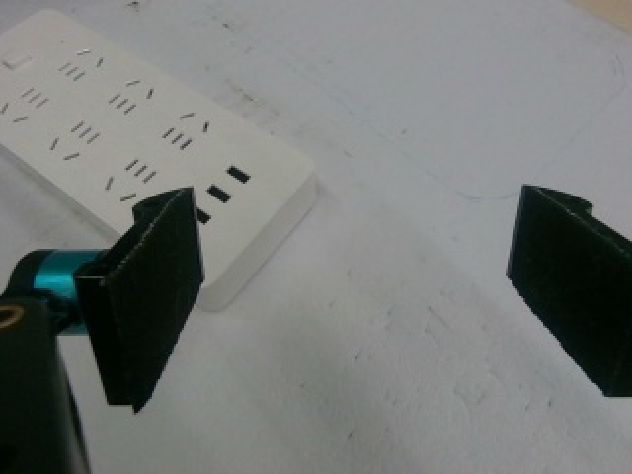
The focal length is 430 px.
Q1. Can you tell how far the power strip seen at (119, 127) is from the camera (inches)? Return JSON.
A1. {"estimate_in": 8.8}

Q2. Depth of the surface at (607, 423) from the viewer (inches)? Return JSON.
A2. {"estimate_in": 7.1}

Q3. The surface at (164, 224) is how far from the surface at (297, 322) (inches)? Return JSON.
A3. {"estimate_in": 4.7}

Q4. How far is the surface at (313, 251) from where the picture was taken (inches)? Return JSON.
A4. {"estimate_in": 8.7}

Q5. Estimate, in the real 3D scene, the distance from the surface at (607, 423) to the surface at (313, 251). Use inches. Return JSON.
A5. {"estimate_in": 5.9}

